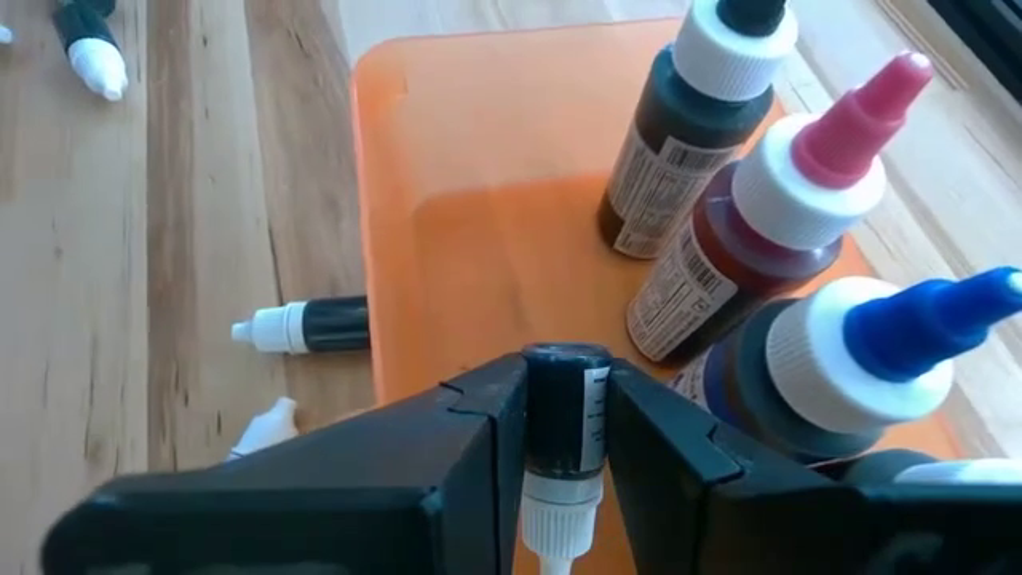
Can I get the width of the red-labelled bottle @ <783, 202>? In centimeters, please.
3.2 cm

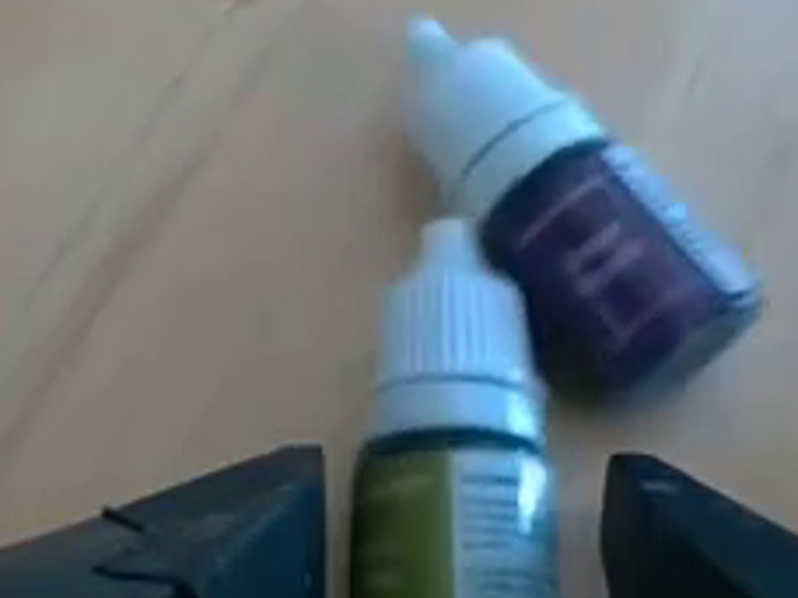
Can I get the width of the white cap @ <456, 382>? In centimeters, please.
1.4 cm

